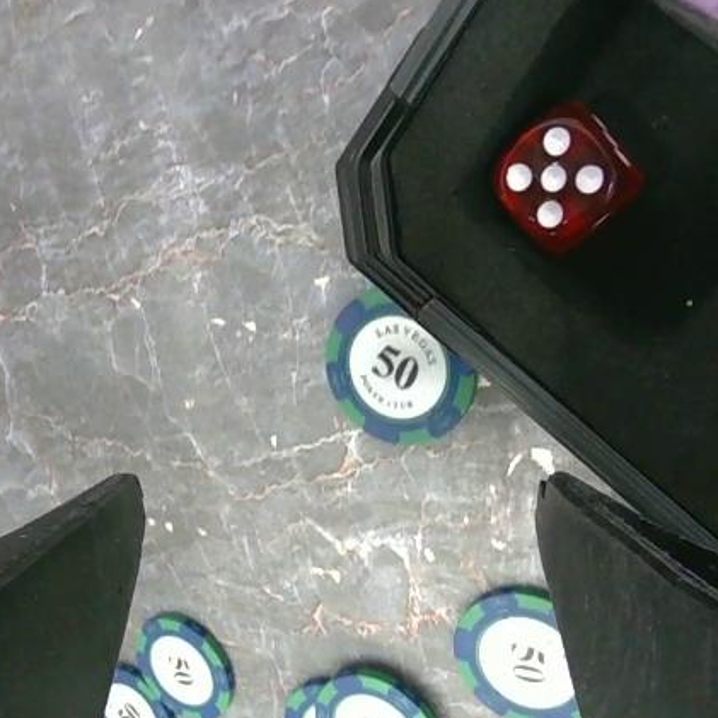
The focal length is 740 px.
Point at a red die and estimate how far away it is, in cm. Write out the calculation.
Position in the image: (570, 179)
Endpoints: (515, 219), (612, 136)
Apparent size = √((612 − 515)² + (219 − 136)²) = 128 px
Actual size ≈ 1.9 cm
Distance = focal length × actual size / apparent size = 740 × 1.9 / 128 = 11.0 cm
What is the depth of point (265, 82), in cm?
18.0
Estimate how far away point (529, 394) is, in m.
0.122
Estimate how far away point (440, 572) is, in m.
0.196
